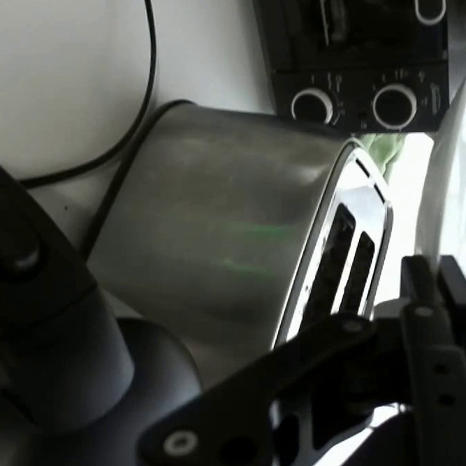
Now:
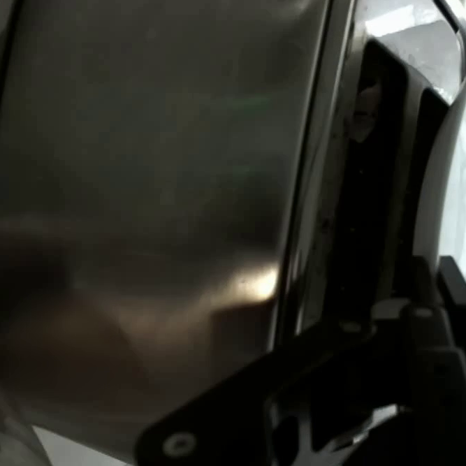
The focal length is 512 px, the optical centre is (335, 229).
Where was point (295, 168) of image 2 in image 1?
[295, 263]
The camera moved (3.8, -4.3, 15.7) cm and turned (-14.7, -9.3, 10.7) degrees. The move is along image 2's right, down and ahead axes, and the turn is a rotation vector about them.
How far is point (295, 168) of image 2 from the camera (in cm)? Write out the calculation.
Same point in image 1: (295, 263)
Lens distortion: small
Corrected for the turn = (295, 263) rotated by (14.7, 9.3, -10.7) degrees = (373, 130)
Shift in x = 373 - 295 = 78 px
Pixels from centre = 373 - 335 = 38 px
Depth = (focal length × move right - pixels from centre × move ahead) / shift = (512 × 3.8 - 38 × 15.7) / 78 = (1945.6 - 596.6) / 78 = 1349 / 78 = 17.3 cm
